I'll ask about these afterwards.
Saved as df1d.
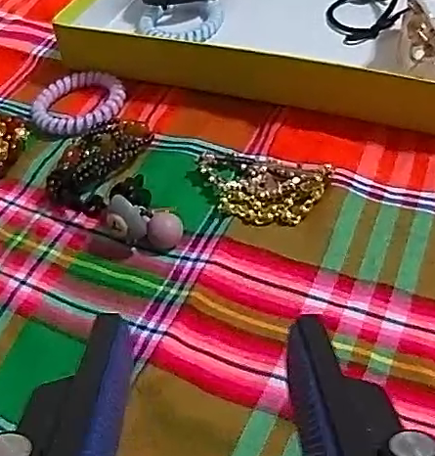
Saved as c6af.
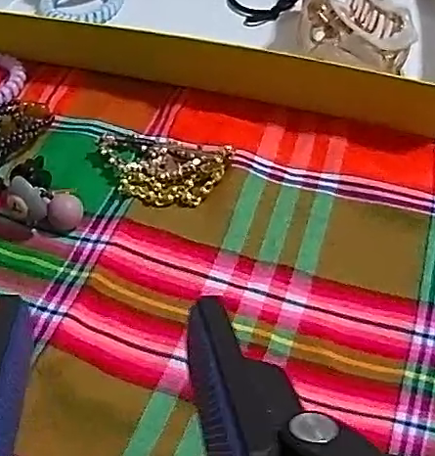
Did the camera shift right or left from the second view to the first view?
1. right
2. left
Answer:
2
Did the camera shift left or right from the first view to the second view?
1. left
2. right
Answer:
2
